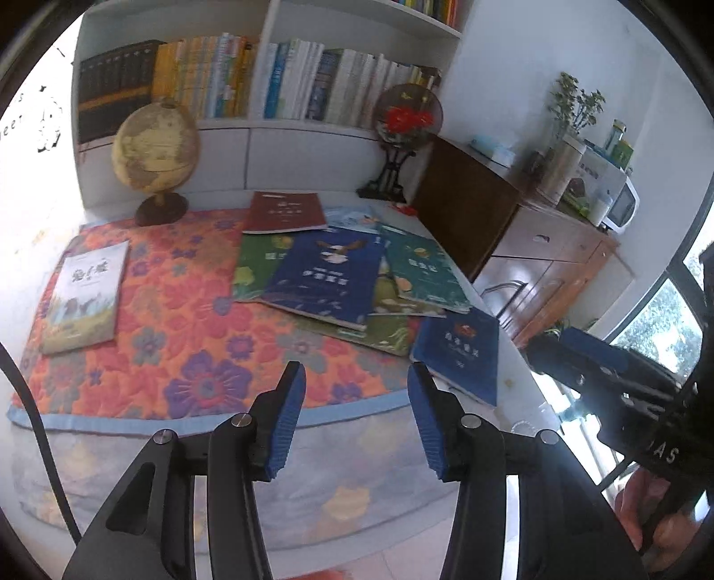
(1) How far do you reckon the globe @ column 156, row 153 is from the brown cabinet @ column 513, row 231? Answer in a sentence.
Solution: The brown cabinet @ column 513, row 231 lies at a distance from the globe @ column 156, row 153 of about 753 mm.
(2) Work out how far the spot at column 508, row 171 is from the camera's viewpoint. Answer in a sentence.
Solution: Along the camera's viewing axis, the spot at column 508, row 171 is 635 mm out.
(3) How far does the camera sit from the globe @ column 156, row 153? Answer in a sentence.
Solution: The camera is separated from the globe @ column 156, row 153 by 340 mm.
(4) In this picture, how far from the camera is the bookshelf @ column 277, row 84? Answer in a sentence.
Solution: The bookshelf @ column 277, row 84 is at a depth of 499 mm.
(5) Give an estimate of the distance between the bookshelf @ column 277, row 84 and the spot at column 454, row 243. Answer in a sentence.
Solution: The bookshelf @ column 277, row 84 and the spot at column 454, row 243 are 617 mm apart.
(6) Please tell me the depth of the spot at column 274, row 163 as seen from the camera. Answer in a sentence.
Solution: Seen from the camera, the spot at column 274, row 163 lies at a depth of 625 mm.
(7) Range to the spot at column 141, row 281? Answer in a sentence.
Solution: In this image, the depth of the spot at column 141, row 281 is roughly 350 mm.
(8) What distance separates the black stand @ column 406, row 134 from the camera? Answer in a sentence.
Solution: The distance from the camera to the black stand @ column 406, row 134 is 636 mm.
